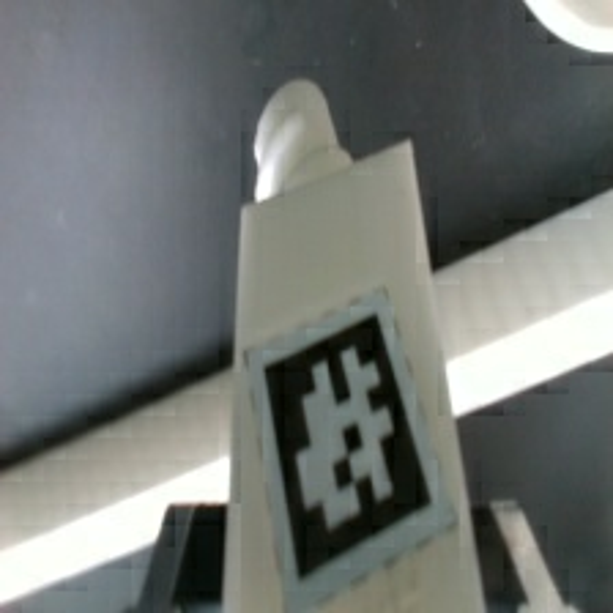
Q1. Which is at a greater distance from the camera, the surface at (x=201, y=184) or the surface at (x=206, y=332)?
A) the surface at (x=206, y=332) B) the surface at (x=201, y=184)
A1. A

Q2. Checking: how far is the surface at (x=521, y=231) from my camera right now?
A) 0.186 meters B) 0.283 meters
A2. A

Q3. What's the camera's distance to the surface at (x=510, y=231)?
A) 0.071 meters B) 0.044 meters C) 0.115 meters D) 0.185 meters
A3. D

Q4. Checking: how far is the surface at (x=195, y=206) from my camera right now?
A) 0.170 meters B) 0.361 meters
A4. A

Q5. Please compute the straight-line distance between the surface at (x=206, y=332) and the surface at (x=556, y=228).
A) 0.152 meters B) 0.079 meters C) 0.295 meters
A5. A

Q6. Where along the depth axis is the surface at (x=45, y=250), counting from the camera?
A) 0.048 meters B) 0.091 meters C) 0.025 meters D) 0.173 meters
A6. D

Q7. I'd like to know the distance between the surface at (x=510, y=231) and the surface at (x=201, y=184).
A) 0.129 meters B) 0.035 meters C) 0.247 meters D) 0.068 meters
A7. A

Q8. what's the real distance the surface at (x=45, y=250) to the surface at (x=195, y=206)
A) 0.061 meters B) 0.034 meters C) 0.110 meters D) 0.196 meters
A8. A

